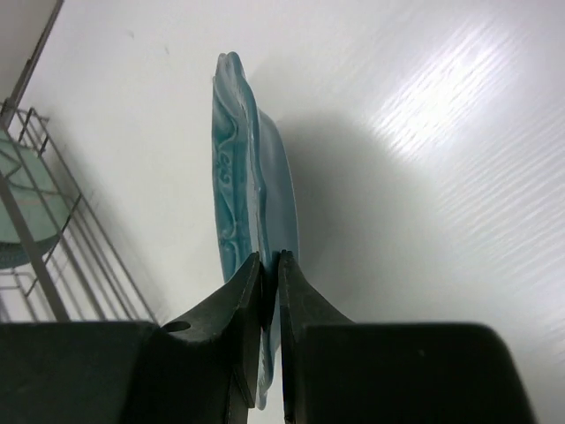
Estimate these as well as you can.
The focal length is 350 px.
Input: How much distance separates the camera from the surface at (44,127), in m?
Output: 0.50 metres
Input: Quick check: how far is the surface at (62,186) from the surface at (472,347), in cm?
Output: 55 centimetres
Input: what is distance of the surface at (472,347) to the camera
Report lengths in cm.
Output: 3 centimetres
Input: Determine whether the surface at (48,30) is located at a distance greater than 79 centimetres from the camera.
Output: No
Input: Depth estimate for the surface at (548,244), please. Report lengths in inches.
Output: 8 inches
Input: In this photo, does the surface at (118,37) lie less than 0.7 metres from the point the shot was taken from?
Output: Yes
